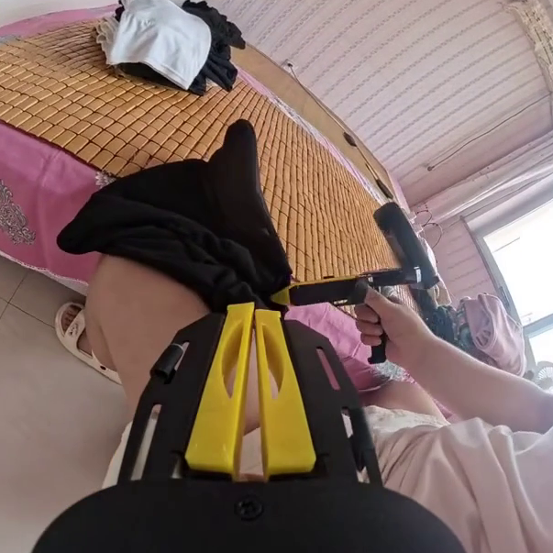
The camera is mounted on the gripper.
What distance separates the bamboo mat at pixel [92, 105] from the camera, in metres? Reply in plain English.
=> It's roughly 0.35 m from the lens.
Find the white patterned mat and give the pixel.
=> I can't tell, because I don't see any white patterned mat.
